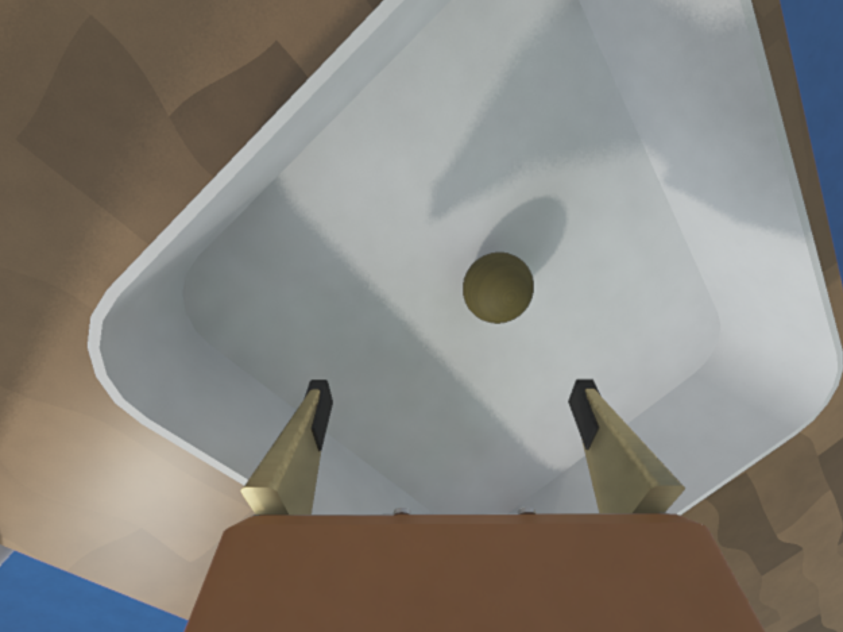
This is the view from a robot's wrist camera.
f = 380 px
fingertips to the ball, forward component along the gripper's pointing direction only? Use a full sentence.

Along the gripper's pointing direction, the ball lies ahead of the fingertips by 5.8 cm.

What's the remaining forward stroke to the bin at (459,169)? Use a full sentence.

Along the tool axis, the bin sits beyond the tool tip by 10.8 cm.

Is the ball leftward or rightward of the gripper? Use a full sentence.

For alignment with the ball, the direction of travel is right.

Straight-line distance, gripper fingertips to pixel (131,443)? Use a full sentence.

The distance from the fingertips to pixel (131,443) is 21.3 cm.

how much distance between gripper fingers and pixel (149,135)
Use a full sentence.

The gap from the gripper tips to pixel (149,135) is around 18.3 cm.

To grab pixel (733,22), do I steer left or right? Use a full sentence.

With the gripper as reference, pixel (733,22) sits to the right.

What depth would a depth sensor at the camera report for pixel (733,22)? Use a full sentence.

In camera coordinates, pixel (733,22) has a depth of 13.5 cm.

